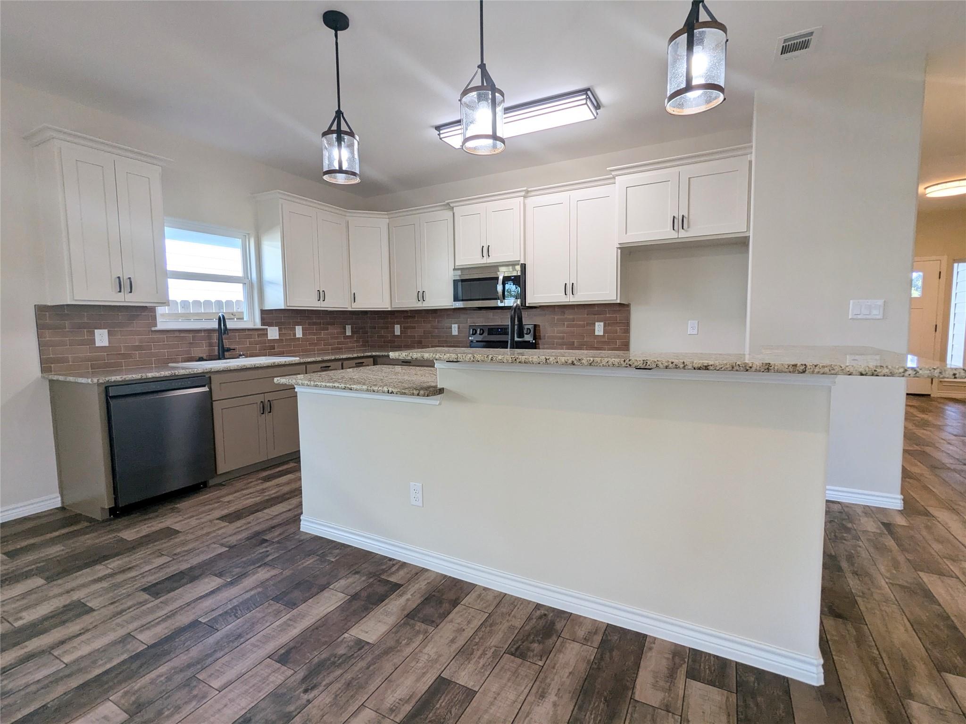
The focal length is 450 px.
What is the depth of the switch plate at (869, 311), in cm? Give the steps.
Edge pixels: (849, 309), (884, 309)
Actual size ≈ 22.1 cm
Size in the image = 884 − 849 = 35 px
Depth = focal length × actual size / size in the image = 450 × 22.1 / 35 = 284.1 cm
